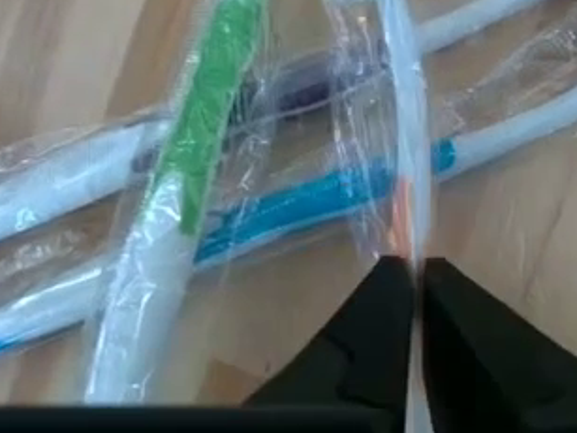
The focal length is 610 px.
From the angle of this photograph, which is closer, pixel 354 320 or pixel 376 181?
pixel 354 320

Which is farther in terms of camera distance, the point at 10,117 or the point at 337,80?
the point at 10,117

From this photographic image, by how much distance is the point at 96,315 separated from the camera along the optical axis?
0.449 feet

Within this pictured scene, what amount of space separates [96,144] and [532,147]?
0.310 feet

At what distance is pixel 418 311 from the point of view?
0.094 metres

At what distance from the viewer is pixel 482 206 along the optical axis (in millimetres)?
120

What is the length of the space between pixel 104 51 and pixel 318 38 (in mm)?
52

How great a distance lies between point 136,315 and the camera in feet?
0.396

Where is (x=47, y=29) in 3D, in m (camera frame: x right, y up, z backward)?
(-0.057, 0.045, -0.151)

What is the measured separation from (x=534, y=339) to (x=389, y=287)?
2.4 centimetres

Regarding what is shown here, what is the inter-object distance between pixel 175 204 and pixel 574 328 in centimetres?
8.0

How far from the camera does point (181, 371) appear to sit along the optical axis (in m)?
0.137

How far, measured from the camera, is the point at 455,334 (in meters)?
0.076

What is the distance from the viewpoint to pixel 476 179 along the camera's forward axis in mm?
120

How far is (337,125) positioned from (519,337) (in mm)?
67

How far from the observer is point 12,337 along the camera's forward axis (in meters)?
0.144

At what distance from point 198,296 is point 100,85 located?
0.179 ft

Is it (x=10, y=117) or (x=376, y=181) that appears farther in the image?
(x=10, y=117)

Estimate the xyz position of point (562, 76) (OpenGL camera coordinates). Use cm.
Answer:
(5.5, 2.8, -11.6)

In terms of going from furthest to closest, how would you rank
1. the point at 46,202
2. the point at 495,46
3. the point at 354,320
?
the point at 46,202, the point at 495,46, the point at 354,320

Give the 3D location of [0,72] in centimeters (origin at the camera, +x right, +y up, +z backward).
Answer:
(-6.9, 3.5, -15.4)

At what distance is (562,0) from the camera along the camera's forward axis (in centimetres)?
11.6

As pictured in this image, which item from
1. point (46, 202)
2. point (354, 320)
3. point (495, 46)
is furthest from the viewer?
point (46, 202)
